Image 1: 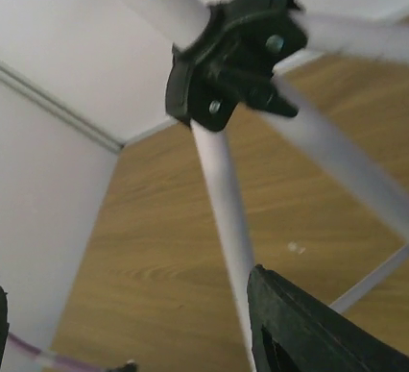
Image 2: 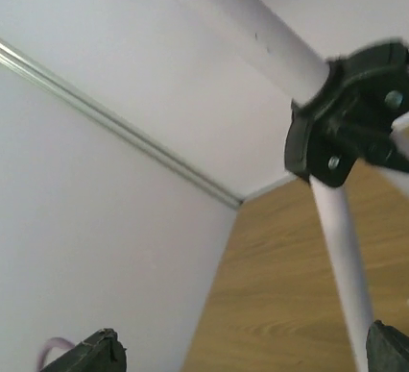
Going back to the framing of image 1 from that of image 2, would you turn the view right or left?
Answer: right
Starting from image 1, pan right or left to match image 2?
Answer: left
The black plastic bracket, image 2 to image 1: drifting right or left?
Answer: left
